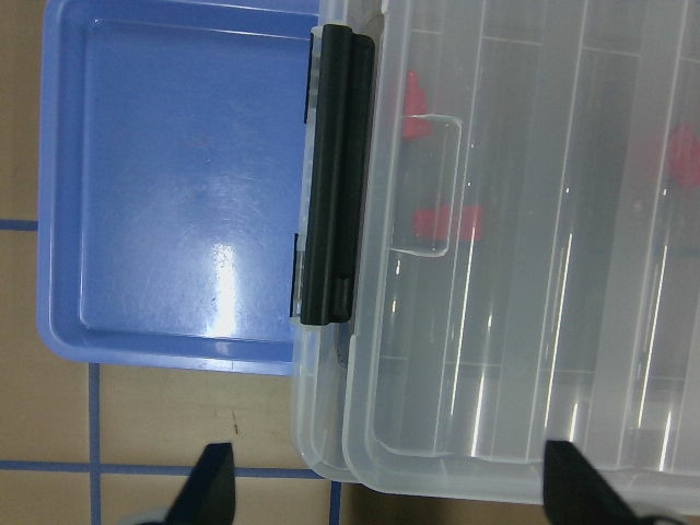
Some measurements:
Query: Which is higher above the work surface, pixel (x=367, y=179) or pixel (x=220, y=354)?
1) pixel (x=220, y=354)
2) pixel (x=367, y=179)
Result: 2) pixel (x=367, y=179)
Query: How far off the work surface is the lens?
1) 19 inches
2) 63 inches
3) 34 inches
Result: 1) 19 inches
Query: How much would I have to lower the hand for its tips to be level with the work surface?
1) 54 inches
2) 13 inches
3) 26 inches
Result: 2) 13 inches
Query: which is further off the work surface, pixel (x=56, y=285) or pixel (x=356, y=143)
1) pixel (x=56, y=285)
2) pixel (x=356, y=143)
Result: 2) pixel (x=356, y=143)
